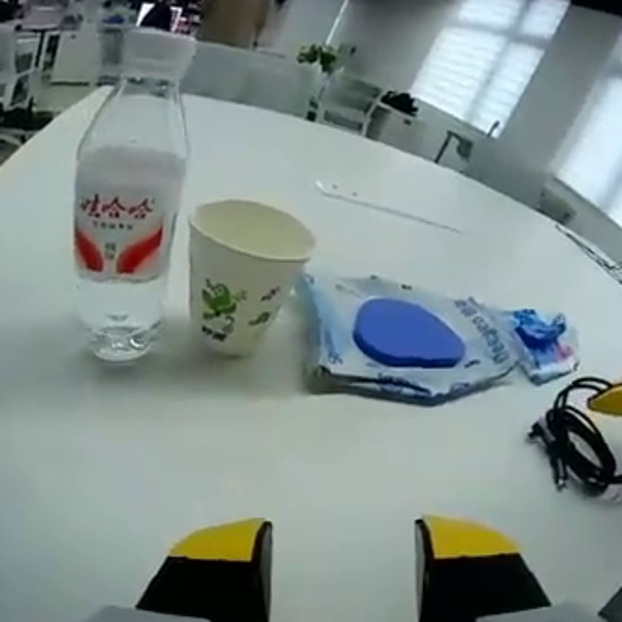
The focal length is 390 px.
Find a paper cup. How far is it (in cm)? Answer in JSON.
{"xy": [235, 269], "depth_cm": 19.4}
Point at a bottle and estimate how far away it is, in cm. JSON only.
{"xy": [133, 157], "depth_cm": 13.0}
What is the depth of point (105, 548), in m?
0.132
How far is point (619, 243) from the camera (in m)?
2.136
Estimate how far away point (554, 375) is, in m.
0.396
